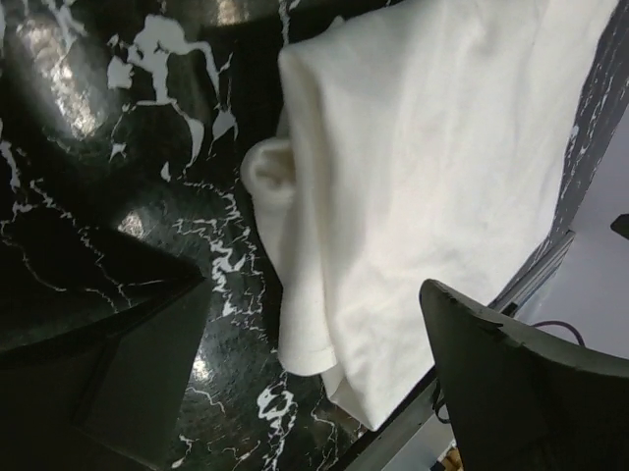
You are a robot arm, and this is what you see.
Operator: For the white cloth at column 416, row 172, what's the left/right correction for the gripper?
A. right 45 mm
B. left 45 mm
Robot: A. right 45 mm
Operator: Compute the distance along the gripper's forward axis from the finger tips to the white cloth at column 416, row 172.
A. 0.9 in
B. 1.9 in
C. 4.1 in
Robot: B. 1.9 in
